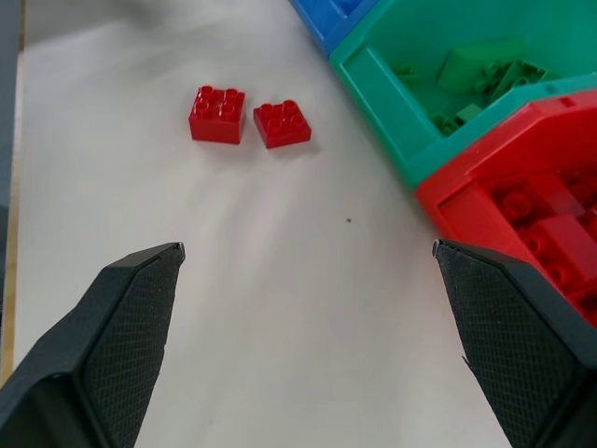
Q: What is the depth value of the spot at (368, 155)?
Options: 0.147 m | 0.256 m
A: 0.256 m
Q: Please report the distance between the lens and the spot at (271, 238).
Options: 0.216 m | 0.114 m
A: 0.216 m
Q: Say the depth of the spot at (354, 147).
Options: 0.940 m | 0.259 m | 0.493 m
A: 0.259 m
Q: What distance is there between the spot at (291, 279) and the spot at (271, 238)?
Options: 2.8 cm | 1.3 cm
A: 2.8 cm
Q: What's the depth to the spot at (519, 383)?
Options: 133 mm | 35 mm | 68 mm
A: 68 mm
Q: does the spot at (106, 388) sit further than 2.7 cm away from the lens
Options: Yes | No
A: Yes
